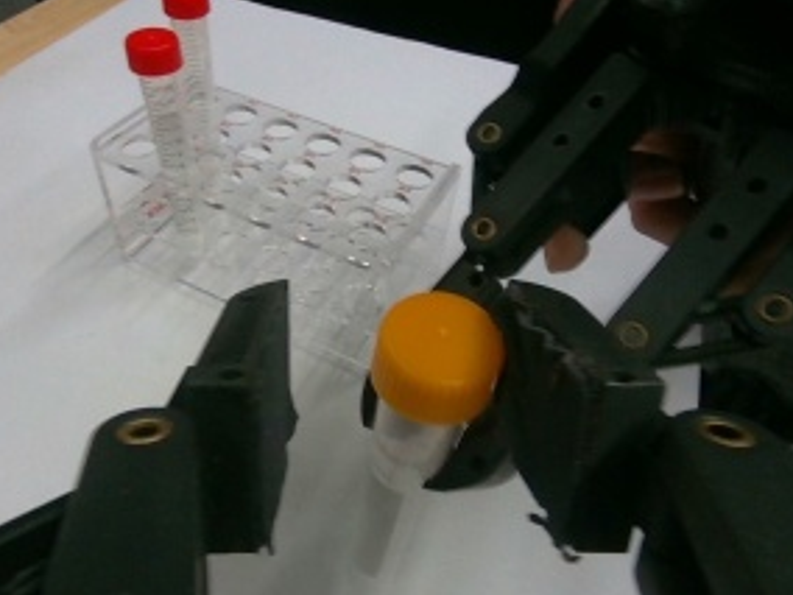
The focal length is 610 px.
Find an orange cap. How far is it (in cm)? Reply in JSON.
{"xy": [442, 344], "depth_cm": 9.9}
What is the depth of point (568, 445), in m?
0.072
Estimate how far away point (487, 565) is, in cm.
23.3
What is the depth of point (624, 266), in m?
0.345
